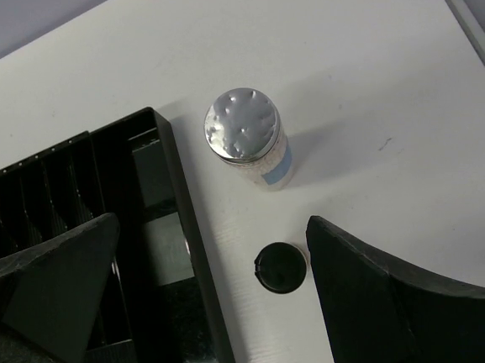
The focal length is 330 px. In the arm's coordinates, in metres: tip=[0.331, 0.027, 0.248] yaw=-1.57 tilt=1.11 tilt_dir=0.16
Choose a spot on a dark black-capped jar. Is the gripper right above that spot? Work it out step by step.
Dark black-capped jar: pixel (280, 267)
Going straight down, the gripper lands at: (285, 241)
Error right in the picture ~ 0.009 m
Error up in the picture ~ -0.025 m
Picture right, in the arm's axes = (cos(yaw), sin(yaw)) = (cos(-1.57), sin(-1.57)) = (0.001, -1.000)
Picture up, in the arm's axes = (-sin(yaw), cos(yaw)) = (1.000, 0.001)
Move = error right * picture right + error up * picture up = 0.009 * (0.001, -1.000) + (-0.025) * (1.000, 0.001) = (-0.025, -0.009) m
Target = tip + move = (0.331, 0.027) + (-0.025, -0.009) = (0.306, 0.018) m
Distance to move = sqrt((-0.025)**2 + (-0.009)**2) = 0.027 m
Lined up (within 0.02 m)? 0.027 >= 0.02, so no
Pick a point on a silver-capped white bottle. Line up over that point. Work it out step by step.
Silver-capped white bottle: pixel (243, 129)
Going straight down, the gripper lands at: (285, 241)
Error right in the picture ~ -0.007 m
Error up in the picture ~ 0.077 m
Picture right, in the arm's axes = (cos(yaw), sin(yaw)) = (cos(-1.57), sin(-1.57)) = (0.001, -1.000)
Picture up, in the arm's axes = (-sin(yaw), cos(yaw)) = (1.000, 0.001)
Move = error right * picture right + error up * picture up = -0.007 * (0.001, -1.000) + 0.077 * (1.000, 0.001) = (0.077, 0.007) m
Target = tip + move = (0.331, 0.027) + (0.077, 0.007) = (0.408, 0.034) m
Distance to move = sqrt(0.077**2 + 0.007**2) = 0.077 m
Already lined up (within 0.02 m)? 0.077 >= 0.02, so no
